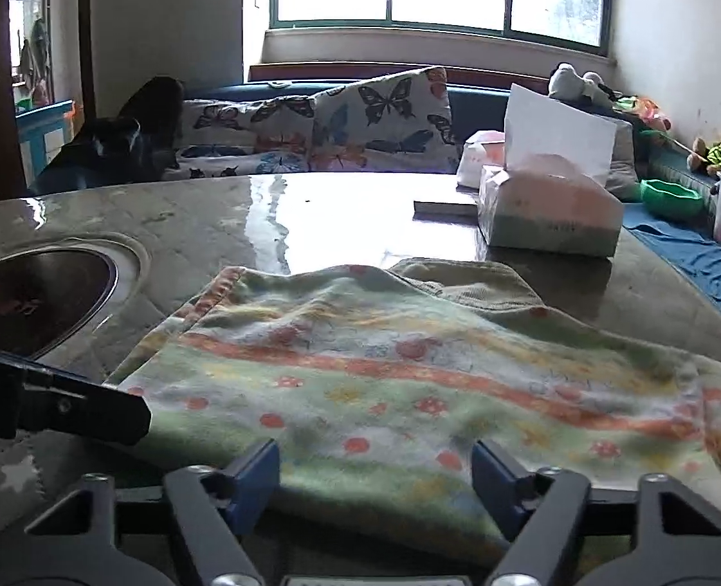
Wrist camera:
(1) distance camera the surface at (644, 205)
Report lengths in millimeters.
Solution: 1647 mm
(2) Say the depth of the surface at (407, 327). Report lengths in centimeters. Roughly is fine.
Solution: 24 cm
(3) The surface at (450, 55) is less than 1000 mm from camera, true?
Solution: no
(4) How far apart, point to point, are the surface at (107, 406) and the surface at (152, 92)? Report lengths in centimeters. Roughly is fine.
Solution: 204 cm
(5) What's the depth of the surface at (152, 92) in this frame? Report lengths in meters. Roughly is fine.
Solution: 1.80 m
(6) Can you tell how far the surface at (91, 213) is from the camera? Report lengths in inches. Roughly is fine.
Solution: 20 in
